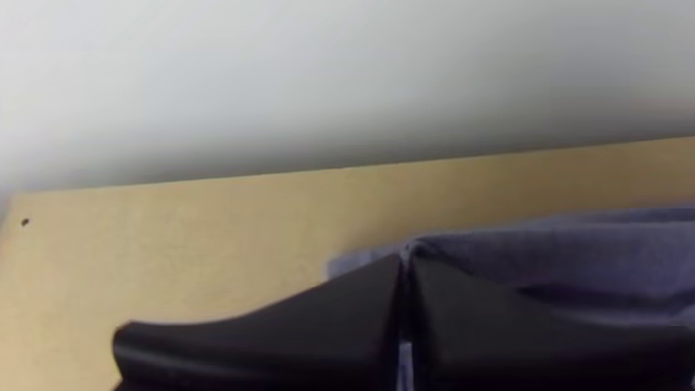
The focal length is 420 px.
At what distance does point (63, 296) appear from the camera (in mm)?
187

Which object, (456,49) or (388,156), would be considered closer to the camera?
(456,49)

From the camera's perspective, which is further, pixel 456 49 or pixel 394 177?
pixel 456 49

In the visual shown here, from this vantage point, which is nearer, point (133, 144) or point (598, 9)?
point (598, 9)

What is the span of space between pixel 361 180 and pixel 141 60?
0.217 meters

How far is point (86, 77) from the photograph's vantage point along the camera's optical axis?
1.029 ft

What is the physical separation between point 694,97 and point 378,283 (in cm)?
52.8

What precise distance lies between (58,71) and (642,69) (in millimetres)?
572

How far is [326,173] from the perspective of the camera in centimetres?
24.6

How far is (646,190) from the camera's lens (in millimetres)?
226

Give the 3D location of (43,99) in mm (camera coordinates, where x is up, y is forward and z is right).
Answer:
(81, 322, -296)

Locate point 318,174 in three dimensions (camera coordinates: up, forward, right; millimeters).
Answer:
(12, 245, -17)

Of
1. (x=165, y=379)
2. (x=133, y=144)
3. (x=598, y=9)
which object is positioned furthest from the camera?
(x=133, y=144)

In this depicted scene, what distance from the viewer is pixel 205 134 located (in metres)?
0.365

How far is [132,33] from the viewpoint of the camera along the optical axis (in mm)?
292

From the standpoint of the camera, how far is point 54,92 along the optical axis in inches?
12.57

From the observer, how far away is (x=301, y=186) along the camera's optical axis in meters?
0.239

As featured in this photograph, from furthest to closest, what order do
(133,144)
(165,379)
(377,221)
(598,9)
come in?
(133,144) > (598,9) > (377,221) > (165,379)

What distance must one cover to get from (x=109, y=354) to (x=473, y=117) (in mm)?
343

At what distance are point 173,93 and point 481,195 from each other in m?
0.262

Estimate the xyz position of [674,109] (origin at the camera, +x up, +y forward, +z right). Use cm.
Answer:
(9.6, 38.8, 38.9)

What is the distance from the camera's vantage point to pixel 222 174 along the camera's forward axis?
1.298 feet

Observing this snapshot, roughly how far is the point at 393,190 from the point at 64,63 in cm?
30.7
